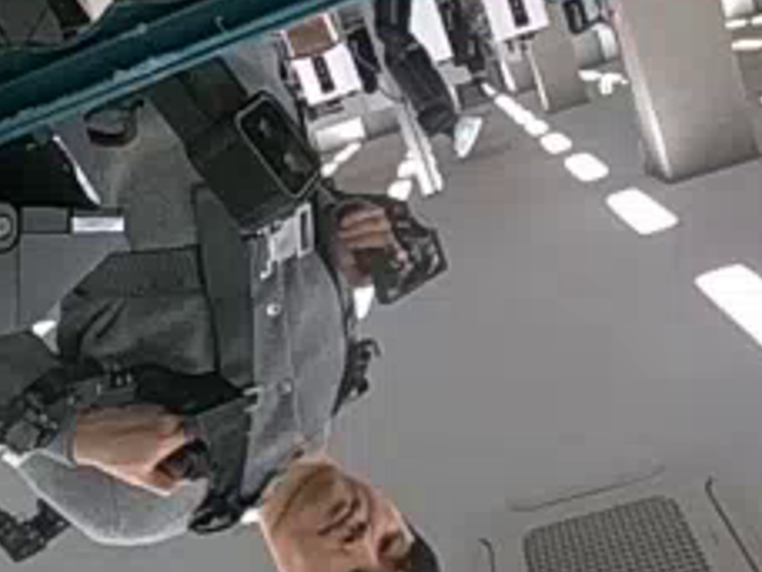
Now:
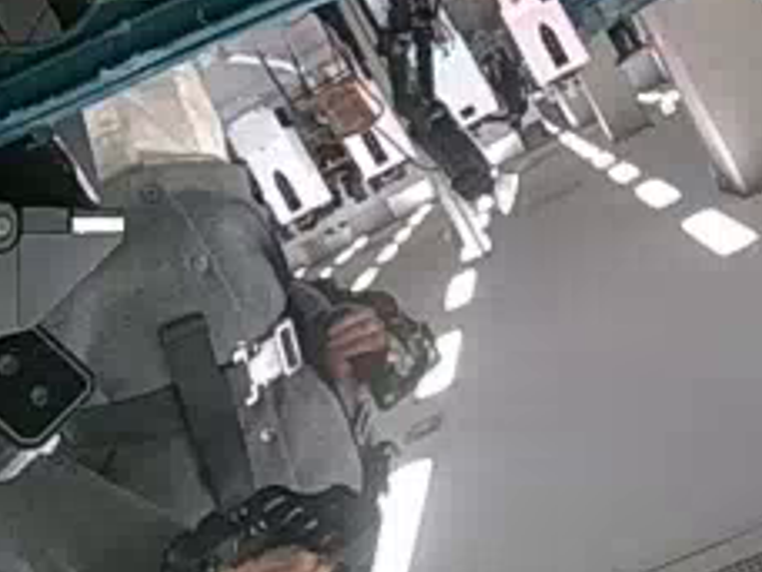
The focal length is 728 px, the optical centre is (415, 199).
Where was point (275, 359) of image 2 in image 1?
[291, 239]
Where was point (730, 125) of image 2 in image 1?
[667, 113]
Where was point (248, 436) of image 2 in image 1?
[257, 308]
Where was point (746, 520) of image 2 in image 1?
[636, 470]
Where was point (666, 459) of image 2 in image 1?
[568, 410]
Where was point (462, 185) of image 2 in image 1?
[427, 120]
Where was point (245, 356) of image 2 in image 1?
[267, 230]
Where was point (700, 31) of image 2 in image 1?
[657, 18]
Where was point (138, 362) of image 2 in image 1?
[167, 215]
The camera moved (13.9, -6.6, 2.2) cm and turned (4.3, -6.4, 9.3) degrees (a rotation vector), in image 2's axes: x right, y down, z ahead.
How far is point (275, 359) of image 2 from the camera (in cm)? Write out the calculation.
Same point in image 1: (291, 239)
Lens distortion: small
Corrected for the turn = (291, 239) rotated by (-4.3, 6.4, -9.3) degrees = (385, 306)
Parallax in x = 385 − 275 = 110 px
Pixels from centre = 385 − 415 = -30 px
Depth = (focal length × move right − pixels from centre × move ahead) ÷ parallax = (728 × 13.9 − (-30) × 2.2) ÷ 110 = (10119.2 − (-66)) ÷ 110 = 10185.2 ÷ 110 = 92.6 cm
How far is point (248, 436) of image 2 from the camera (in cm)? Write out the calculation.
Same point in image 1: (257, 308)
Lens distortion: small
Corrected for the turn = (257, 308) rotated by (-4.3, 6.4, -9.3) degrees = (362, 380)
Parallax in x = 362 − 248 = 114 px
Pixels from centre = 362 − 415 = -53 px
Depth = (focal length × move right − pixels from centre × move ahead) ÷ parallax = (728 × 13.9 − (-53) × 2.2) ÷ 114 = (10119.2 − (-116.6)) ÷ 114 = 10235.8 ÷ 114 = 89.8 cm
